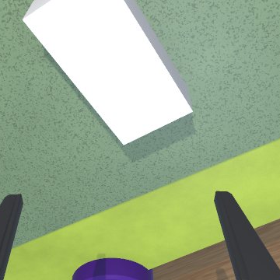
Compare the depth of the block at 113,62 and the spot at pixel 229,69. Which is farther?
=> The farther one is the spot at pixel 229,69.
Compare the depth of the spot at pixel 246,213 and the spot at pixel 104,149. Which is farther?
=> The farther one is the spot at pixel 246,213.
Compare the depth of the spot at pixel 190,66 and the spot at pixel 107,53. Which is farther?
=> The farther one is the spot at pixel 190,66.
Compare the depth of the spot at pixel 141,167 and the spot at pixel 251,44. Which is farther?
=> The farther one is the spot at pixel 141,167.
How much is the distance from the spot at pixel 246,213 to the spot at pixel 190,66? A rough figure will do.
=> About 7in.
